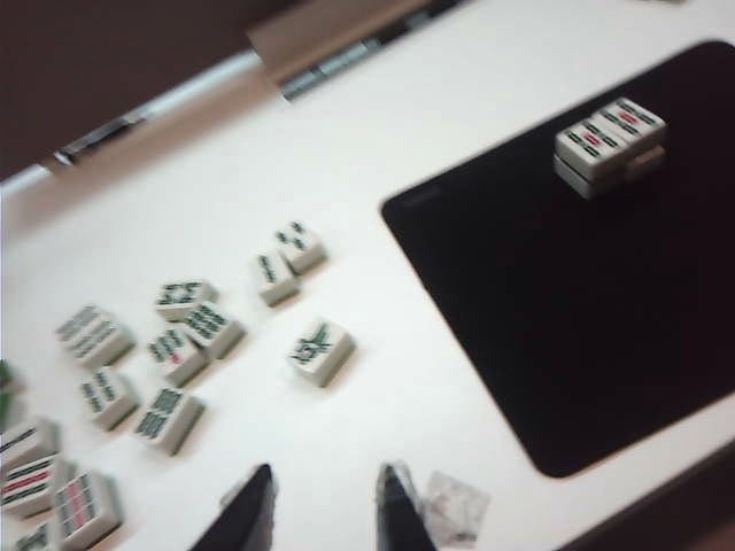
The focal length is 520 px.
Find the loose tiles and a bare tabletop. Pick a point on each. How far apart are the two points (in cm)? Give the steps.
Loose tiles: at (172, 343), depth: about 43.0 cm
Bare tabletop: at (380, 333), depth: about 40.3 cm
Offset across the image: about 17.1 cm
Depth offset = 43.0 - 40.3 = 2.7 cm
Straight-line distance = sqrt(offset across the image^2 + depth offset^2) = sqrt(17.1^2 + 2.7^2) = 17.3 cm
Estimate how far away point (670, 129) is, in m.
0.440
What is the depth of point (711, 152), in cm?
41.3
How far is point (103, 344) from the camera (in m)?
0.455
